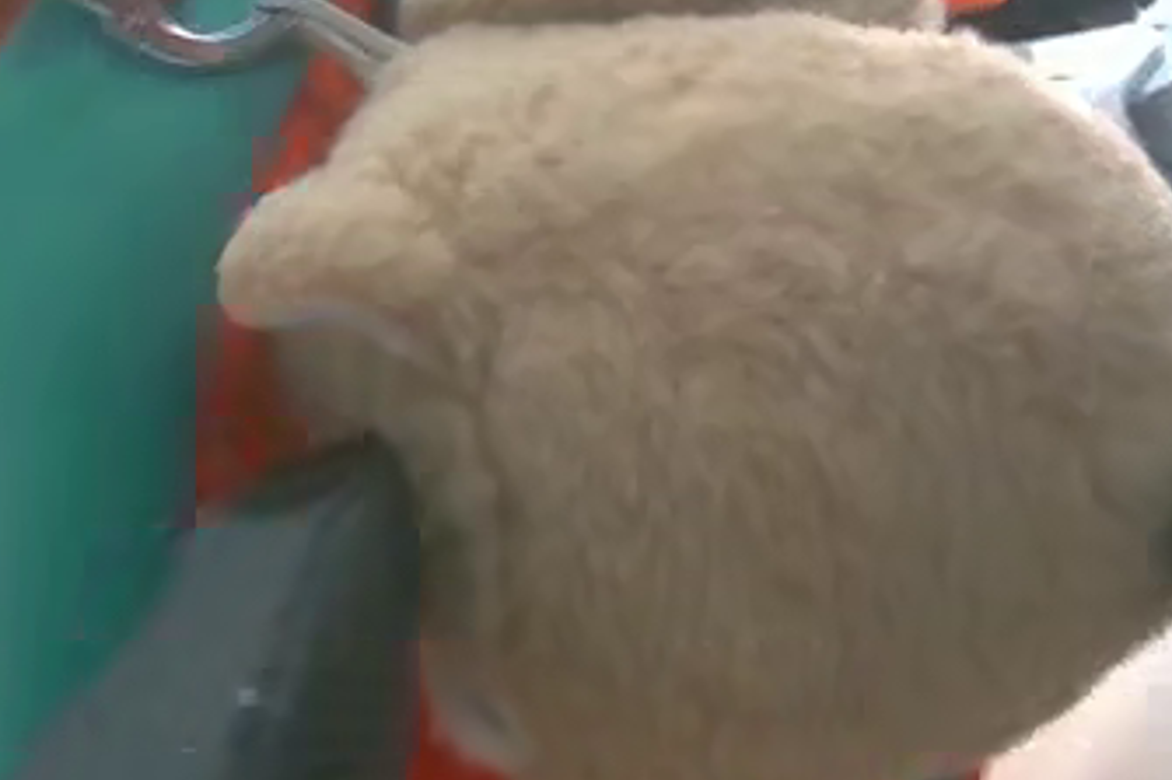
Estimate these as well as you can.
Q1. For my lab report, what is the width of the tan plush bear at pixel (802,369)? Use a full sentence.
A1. To grasp the tan plush bear at pixel (802,369), the gripper must open about 6.8cm.

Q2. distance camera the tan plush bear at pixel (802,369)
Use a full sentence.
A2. Looking through the camera, the tan plush bear at pixel (802,369) is about 8.8cm away.

